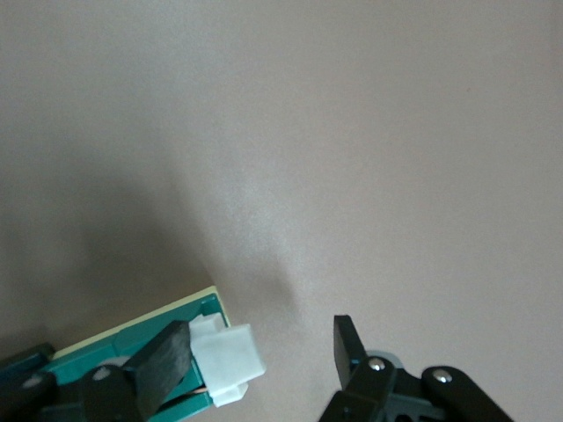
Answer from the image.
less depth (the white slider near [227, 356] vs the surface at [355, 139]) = The white slider near [227, 356].
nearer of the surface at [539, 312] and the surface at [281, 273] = The surface at [281, 273].
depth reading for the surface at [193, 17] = 20.3 centimetres.
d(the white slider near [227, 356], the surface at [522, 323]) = 23.5 centimetres.
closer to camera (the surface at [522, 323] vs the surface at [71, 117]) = The surface at [71, 117].
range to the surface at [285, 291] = 21.4 centimetres.
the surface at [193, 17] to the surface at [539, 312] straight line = 32.6 centimetres.
